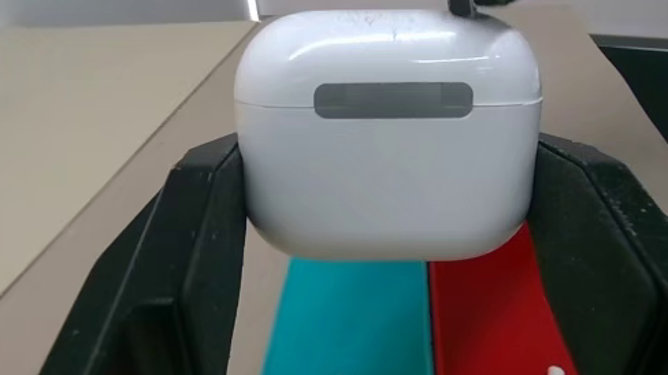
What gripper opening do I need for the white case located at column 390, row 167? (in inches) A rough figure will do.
About 2 inches
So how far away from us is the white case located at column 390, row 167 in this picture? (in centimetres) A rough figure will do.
About 9 centimetres
